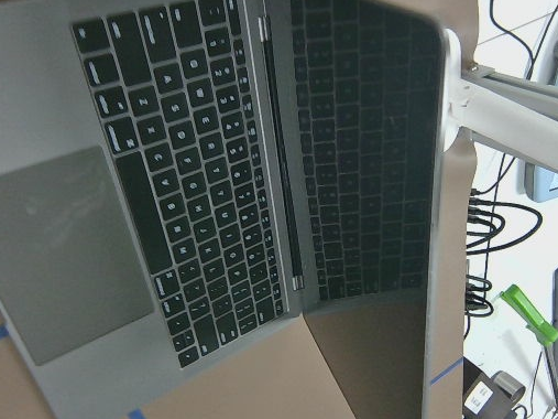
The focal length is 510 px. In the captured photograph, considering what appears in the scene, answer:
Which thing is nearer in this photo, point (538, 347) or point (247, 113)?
point (247, 113)

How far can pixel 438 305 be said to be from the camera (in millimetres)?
620

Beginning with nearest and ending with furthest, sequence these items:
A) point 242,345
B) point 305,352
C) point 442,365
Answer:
point 242,345, point 305,352, point 442,365

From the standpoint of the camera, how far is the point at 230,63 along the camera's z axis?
34.3 cm

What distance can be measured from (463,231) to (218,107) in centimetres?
35.4

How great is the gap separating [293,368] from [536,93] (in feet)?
1.130

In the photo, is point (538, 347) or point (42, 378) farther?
point (538, 347)

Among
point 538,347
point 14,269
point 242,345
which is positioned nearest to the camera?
point 14,269

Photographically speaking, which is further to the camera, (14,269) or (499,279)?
(499,279)

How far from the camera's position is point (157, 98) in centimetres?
32.8

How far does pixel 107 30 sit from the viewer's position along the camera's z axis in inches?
11.68

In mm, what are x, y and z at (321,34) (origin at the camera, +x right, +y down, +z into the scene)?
(31, -128, 369)

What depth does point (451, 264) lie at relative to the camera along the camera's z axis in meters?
0.595

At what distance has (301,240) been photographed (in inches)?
17.64

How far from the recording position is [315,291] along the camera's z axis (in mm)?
486

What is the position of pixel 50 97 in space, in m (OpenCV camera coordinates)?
(-0.130, -0.064, 0.296)

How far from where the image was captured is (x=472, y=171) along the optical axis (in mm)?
537

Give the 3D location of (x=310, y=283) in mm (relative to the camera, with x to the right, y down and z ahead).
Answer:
(30, 69, 478)

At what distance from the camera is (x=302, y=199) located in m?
0.428

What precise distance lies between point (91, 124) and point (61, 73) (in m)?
0.034

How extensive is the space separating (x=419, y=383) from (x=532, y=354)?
3.278ft

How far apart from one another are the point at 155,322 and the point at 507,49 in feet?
1.846

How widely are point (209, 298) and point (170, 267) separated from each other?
50 millimetres
